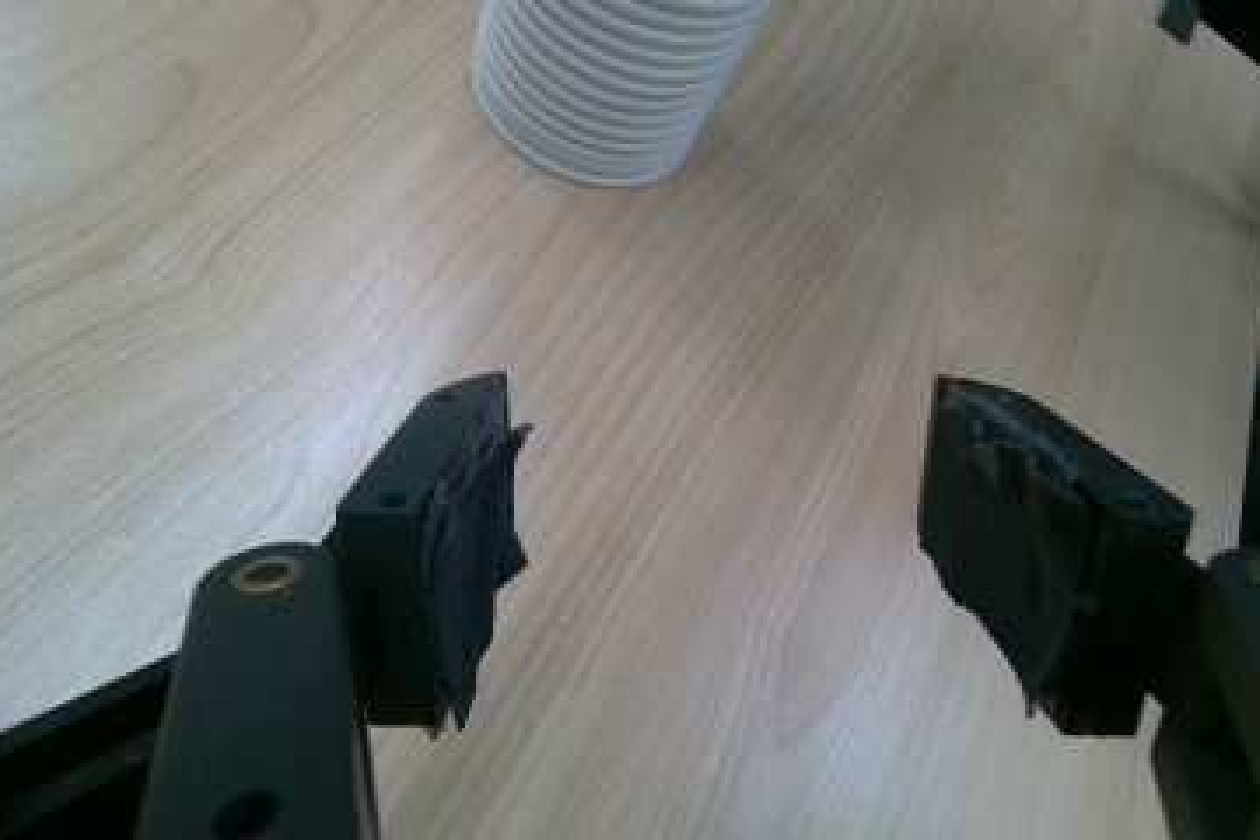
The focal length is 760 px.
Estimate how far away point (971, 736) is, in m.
0.199
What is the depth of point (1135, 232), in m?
0.321
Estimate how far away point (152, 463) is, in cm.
16.0
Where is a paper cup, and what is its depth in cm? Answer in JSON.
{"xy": [600, 71], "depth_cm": 19.3}
